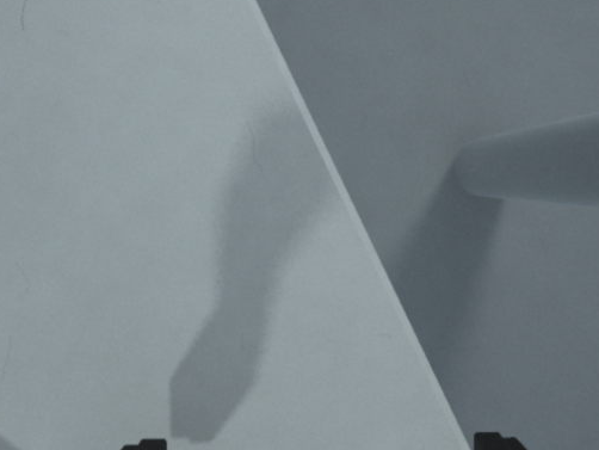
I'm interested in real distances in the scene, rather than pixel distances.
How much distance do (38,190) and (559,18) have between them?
922 millimetres

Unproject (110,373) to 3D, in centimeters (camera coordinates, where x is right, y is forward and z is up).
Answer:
(-4.7, 14.8, -3.6)

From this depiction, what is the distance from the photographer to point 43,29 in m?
0.14

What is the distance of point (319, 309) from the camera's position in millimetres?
146

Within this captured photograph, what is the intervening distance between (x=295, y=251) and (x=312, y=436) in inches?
1.83

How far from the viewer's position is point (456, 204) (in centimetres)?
90.5

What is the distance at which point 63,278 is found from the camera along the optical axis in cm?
14.6

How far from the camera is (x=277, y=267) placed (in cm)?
14.5

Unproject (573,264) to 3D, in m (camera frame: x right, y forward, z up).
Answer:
(0.426, 0.912, -0.061)

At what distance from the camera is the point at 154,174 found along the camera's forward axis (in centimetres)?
14.4

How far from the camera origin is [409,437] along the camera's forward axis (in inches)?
5.86

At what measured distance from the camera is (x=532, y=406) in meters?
0.93

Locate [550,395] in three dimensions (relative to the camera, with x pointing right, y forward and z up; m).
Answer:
(0.395, 0.929, -0.268)

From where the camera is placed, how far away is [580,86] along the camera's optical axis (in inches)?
35.02
